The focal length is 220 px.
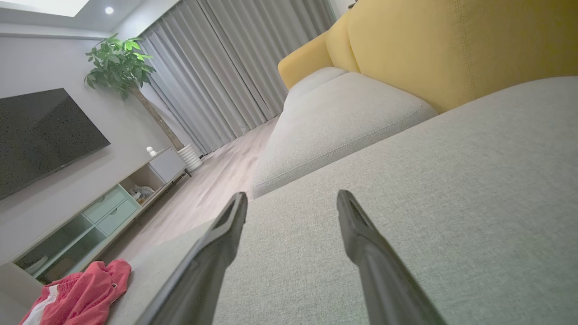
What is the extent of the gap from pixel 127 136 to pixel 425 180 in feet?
11.32

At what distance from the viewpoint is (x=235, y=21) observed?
10.242 feet

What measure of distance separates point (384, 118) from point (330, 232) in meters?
0.42

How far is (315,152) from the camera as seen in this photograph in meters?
0.61

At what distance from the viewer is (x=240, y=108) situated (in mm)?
3675

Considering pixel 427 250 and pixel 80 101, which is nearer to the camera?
pixel 427 250

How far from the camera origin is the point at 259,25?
3.13 m

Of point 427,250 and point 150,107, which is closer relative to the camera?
point 427,250

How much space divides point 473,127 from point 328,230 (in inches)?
9.88

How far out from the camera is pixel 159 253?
0.50m

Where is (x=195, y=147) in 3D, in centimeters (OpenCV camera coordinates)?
(-169.5, -59.6, 403.0)

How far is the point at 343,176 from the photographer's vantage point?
361 millimetres

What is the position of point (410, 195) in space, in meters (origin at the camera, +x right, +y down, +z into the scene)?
(0.138, 0.017, 0.251)

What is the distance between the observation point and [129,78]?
2.88 meters

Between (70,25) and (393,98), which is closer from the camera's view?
(393,98)

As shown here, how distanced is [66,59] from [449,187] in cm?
384.9

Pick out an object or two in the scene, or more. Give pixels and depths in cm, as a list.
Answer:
- low cabinet [90,216]: 180.2 cm
- TV [41,135]: 190.9 cm
- garment [77,297]: 35.6 cm
- plant [122,59]: 264.8 cm

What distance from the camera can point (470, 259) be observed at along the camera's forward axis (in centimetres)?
16.9
